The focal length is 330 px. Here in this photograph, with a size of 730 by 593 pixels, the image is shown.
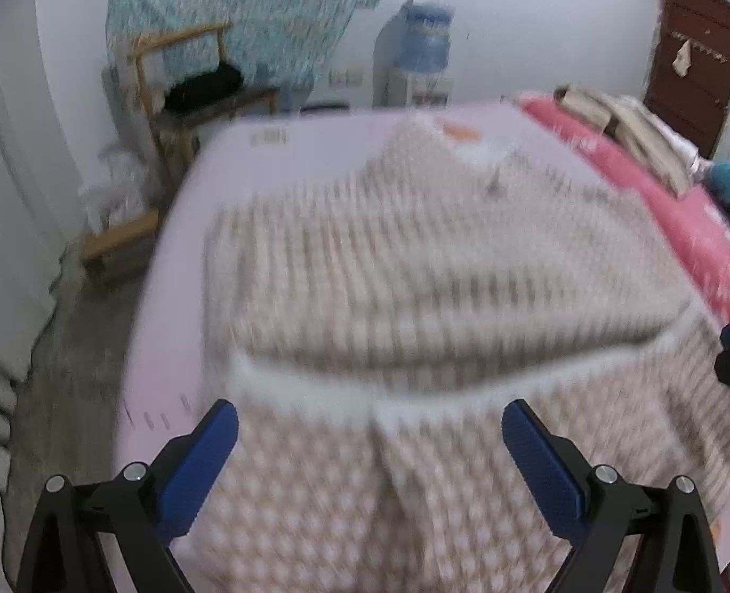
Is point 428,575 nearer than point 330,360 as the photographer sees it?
Yes

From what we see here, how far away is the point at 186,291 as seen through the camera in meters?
0.234

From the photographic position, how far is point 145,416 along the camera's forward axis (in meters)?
0.168

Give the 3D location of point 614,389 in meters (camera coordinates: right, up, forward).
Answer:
(0.151, -0.054, 0.150)

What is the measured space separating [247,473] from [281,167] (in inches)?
13.24

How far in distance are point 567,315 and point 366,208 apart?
170mm

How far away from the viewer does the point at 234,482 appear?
127mm

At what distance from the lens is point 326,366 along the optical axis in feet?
0.561

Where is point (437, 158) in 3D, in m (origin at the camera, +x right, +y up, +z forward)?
(0.076, 0.147, 0.320)

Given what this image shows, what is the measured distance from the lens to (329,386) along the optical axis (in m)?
0.165

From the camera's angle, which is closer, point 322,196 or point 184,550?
point 184,550

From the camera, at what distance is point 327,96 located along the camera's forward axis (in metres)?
1.477

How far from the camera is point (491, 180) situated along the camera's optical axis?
31.0 cm

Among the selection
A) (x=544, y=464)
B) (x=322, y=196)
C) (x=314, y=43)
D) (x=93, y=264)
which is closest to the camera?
(x=544, y=464)

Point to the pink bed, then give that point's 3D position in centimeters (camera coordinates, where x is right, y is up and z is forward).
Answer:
[312,132], at (-7.8, 24.5, 44.1)

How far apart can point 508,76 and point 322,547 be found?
206.5 cm

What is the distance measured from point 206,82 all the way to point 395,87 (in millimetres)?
966

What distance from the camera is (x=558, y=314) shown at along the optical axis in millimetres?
175
